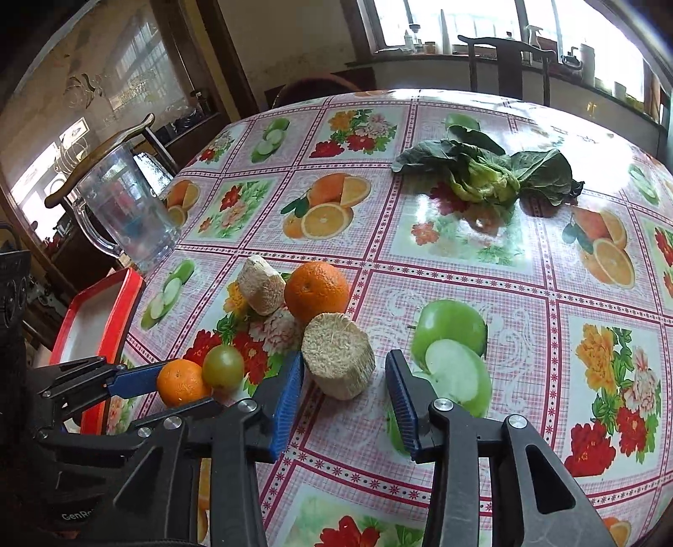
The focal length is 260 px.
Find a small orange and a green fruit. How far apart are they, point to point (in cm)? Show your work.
Small orange: at (316, 287), depth ≈ 13.4 cm
Green fruit: at (452, 319), depth ≈ 13.4 cm
Gap across the image ≈ 7.7 cm
Depth gap = 13.4 − 13.4 = 0.0 cm
Total distance = √(gap across the image² + depth gap²) = √(7.7² + 0.0²) = 7.7 cm
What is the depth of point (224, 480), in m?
0.045
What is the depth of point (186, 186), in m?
0.312
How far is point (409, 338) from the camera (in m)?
0.135
